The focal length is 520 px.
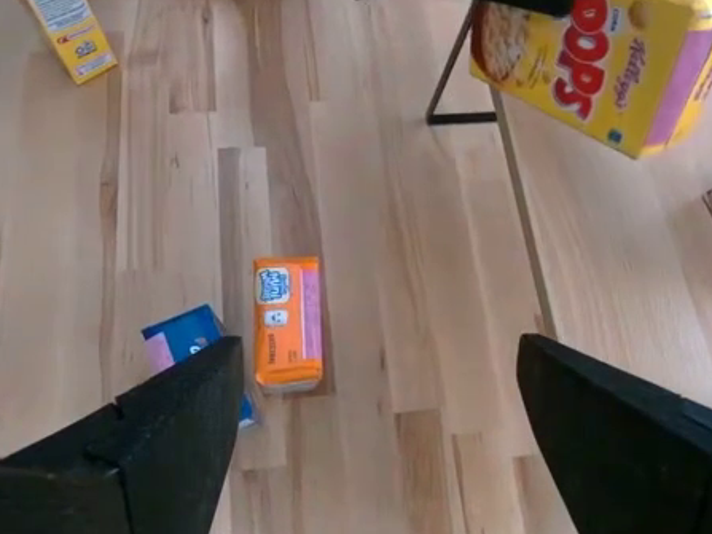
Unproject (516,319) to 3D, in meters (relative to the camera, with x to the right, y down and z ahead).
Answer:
(0.140, 0.046, 0.456)

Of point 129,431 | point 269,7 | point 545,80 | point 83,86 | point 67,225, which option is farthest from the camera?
point 269,7

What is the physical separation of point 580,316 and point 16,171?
46.8 cm

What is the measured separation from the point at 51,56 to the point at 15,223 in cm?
17.5

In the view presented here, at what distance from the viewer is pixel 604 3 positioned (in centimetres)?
23.2

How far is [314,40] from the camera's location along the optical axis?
1.719 ft

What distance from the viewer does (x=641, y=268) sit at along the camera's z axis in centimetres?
31.8

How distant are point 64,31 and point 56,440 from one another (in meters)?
0.47

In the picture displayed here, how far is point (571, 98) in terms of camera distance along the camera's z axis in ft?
0.89

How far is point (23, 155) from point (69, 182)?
2.01 inches

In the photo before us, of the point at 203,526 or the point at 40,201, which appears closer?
the point at 203,526

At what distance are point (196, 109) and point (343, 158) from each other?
147 millimetres

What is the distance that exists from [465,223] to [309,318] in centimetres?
22.5

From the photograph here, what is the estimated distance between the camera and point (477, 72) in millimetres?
318

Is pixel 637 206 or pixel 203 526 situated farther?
pixel 637 206

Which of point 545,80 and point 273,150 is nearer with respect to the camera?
point 545,80

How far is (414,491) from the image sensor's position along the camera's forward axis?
402 mm

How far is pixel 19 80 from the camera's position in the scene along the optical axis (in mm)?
473

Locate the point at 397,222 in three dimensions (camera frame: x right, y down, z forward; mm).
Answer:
(37, -40, 472)

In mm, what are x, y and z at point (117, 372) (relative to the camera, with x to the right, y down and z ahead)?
(-190, 84, 403)

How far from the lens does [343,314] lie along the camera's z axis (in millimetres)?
439

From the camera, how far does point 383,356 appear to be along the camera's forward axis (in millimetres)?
432

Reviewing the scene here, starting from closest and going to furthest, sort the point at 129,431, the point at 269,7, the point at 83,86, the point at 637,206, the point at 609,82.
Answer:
the point at 129,431, the point at 609,82, the point at 637,206, the point at 83,86, the point at 269,7
